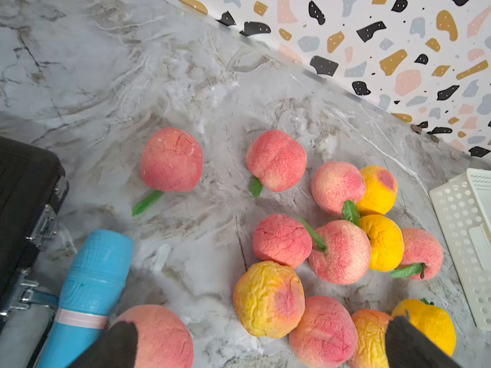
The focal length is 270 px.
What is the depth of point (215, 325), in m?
0.279
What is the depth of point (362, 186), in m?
0.355
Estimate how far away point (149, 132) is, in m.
0.324
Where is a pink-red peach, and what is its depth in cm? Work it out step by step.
Location: (173, 158)
Endpoints: (168, 192), (175, 128)
Apparent span = √((175 − 168)² + (192 − 128)²) = 64 px
Physical span ≈ 6.2 cm
Depth = focal length × physical span / apparent span = 270 × 6.2 / 64 = 26.2 cm
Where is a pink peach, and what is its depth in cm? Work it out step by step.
Location: (336, 182)
Endpoints: (316, 202), (358, 170)
Apparent span = √((358 − 316)² + (202 − 170)²) = 53 px
Physical span ≈ 6.7 cm
Depth = focal length × physical span / apparent span = 270 × 6.7 / 53 = 34.1 cm
